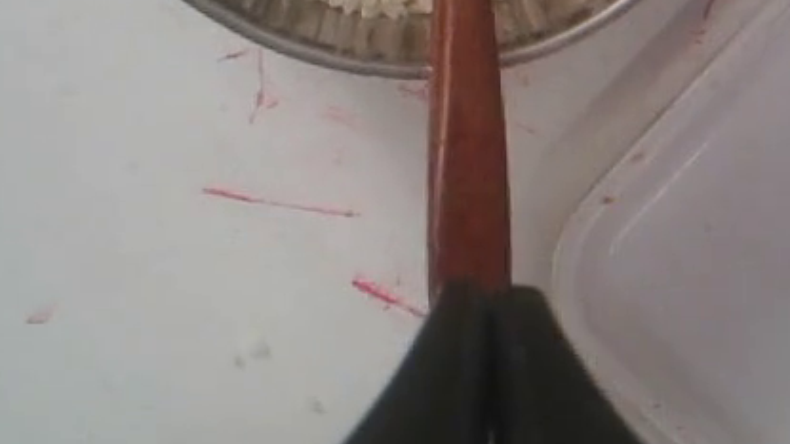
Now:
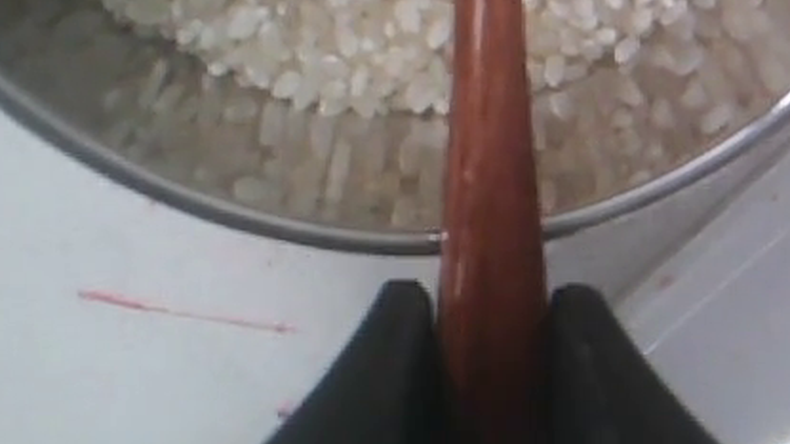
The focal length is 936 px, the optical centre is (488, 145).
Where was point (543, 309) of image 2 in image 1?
on the gripper
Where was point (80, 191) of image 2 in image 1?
[199, 114]
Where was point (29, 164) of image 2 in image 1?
[162, 96]
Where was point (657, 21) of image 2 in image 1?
out of view
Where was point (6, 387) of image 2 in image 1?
[155, 263]
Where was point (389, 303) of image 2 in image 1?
on the gripper
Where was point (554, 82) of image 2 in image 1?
out of view
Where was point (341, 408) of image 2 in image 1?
on the gripper
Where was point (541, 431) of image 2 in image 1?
on the gripper
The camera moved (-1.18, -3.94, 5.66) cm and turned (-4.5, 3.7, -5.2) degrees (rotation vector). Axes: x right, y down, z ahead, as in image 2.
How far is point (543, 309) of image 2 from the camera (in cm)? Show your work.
Match in image 1: it moves with the camera, so can't triangulate
Estimated depth ≈ 10.6 cm
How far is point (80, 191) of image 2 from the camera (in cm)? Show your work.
Match in image 1: (199, 114)
Lens distortion: small
With the camera's turn undone = (199, 114) rotated by (4.5, -3.7, 5.2) degrees = (137, 9)
Disparity in y = 9 − 191 = -182 px
Pixels from centre = 9 − 145 = -136 px
Depth = (focal length × move down − pixels from centre × move ahead) / disparity = (936 × (-3.94) − (-136) × 5.66) / (-182) = (-3687.84 − (-769.76)) / (-182) = -2918.08 / (-182) = 16.0 cm
